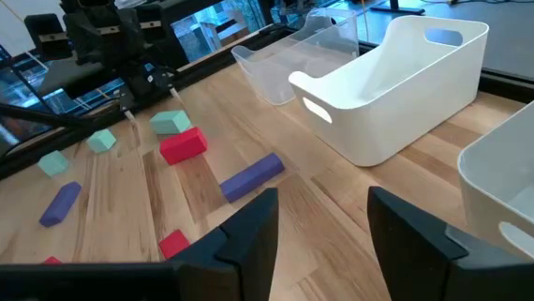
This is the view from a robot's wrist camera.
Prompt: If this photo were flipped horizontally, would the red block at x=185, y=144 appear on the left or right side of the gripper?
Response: right

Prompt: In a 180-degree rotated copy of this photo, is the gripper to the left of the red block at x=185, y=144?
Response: yes

